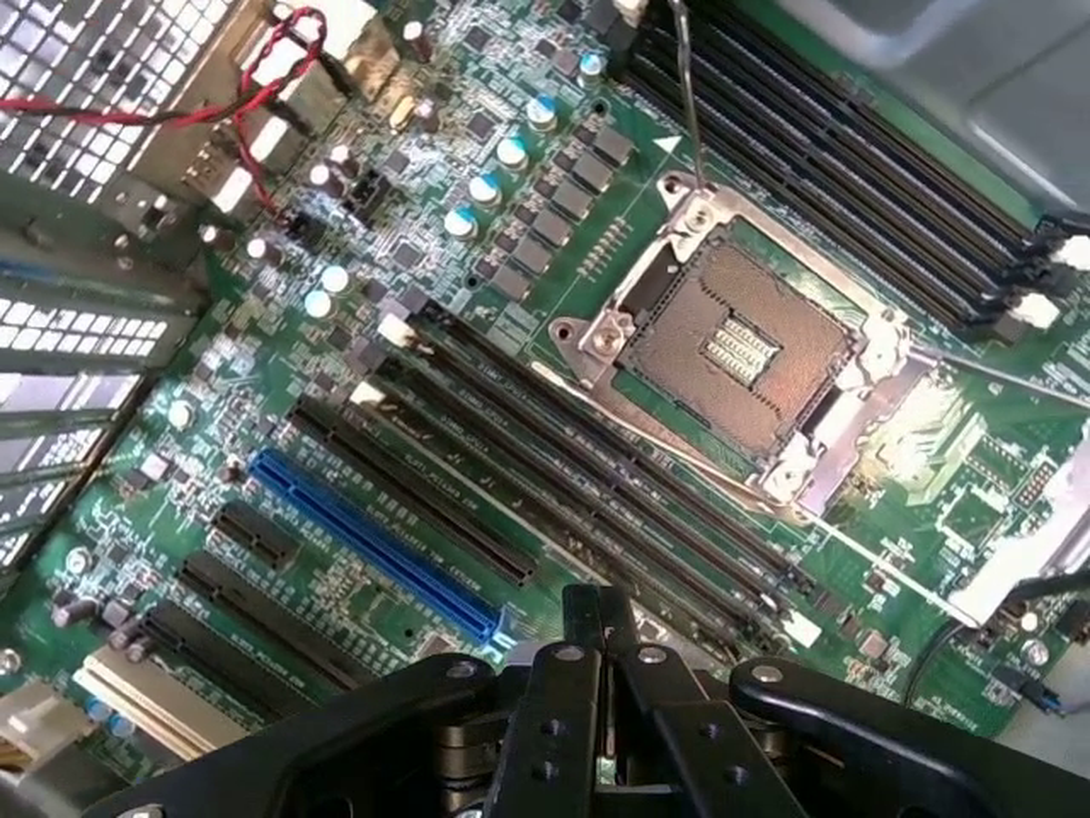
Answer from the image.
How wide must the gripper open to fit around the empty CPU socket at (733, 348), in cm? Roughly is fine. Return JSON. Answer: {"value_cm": 6}
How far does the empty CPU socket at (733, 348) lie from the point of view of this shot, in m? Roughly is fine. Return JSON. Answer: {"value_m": 0.21}
